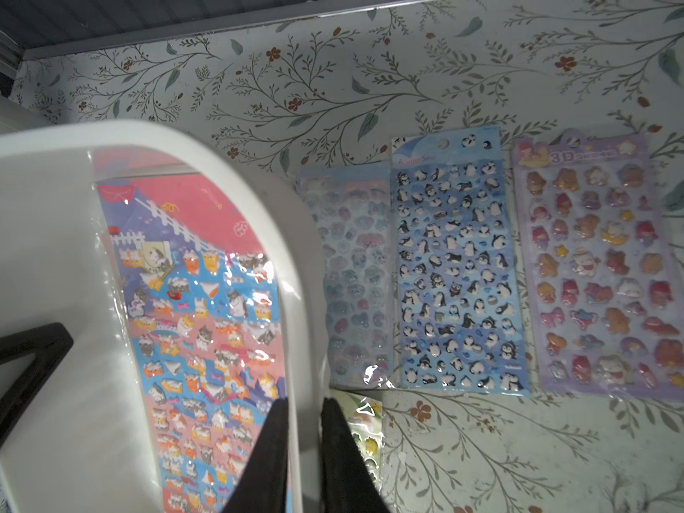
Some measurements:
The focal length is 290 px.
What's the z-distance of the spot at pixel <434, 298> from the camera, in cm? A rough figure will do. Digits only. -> 27
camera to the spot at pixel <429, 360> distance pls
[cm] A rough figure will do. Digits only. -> 26
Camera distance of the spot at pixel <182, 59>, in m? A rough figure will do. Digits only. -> 0.37
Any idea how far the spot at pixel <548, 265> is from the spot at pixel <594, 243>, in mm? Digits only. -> 37
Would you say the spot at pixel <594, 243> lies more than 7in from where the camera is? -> yep
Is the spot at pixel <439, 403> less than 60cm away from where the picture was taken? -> yep
